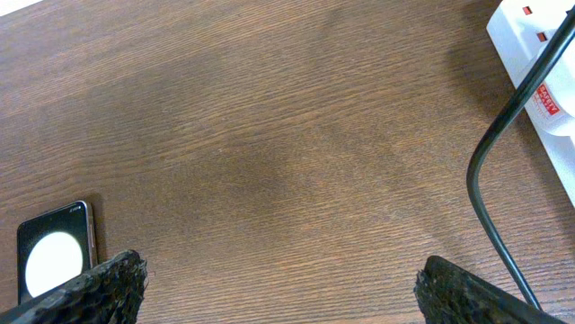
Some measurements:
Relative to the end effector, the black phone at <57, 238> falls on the left.
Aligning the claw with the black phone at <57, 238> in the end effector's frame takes 193 millimeters to the left and 89 millimeters down.
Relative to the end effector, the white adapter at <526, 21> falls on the right.
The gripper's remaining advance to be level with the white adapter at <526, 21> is 143 millimeters.
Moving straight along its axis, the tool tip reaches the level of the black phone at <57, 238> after 122 millimeters.
